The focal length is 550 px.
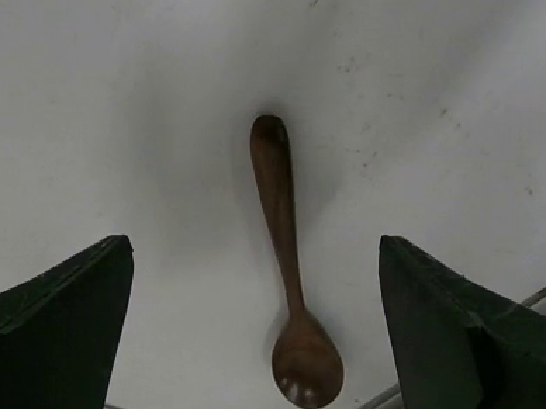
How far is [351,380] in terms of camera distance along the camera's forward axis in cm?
27.4

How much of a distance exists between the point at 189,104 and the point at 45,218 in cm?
8.4

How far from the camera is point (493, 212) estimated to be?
177 mm

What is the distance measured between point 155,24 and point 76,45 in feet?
0.08

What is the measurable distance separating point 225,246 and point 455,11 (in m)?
0.12

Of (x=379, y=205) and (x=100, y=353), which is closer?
(x=100, y=353)

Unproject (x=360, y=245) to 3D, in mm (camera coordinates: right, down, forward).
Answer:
(31, 14, 196)

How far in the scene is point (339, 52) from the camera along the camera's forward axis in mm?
141

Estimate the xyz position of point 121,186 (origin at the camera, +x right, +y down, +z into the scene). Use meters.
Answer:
(-0.052, -0.006, 0.187)

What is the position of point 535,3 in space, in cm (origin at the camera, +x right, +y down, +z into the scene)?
(6.1, -4.7, 12.5)

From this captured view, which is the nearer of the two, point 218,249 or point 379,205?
point 379,205

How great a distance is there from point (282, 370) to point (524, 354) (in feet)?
0.62

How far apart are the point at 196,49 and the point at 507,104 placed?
8.4 centimetres

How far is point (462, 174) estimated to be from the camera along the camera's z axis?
0.17 meters

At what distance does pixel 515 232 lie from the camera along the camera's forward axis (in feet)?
0.60

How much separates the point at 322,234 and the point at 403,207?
3.0 centimetres

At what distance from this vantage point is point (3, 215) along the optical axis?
0.21m

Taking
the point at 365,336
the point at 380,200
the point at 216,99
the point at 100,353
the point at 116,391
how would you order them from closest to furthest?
the point at 100,353 → the point at 216,99 → the point at 380,200 → the point at 365,336 → the point at 116,391

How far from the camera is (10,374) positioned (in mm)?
83

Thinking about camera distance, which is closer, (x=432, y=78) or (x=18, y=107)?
(x=432, y=78)

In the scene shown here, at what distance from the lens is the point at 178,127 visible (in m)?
0.17

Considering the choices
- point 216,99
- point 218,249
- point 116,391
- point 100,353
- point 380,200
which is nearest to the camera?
point 100,353

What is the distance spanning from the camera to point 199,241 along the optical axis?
0.671 feet
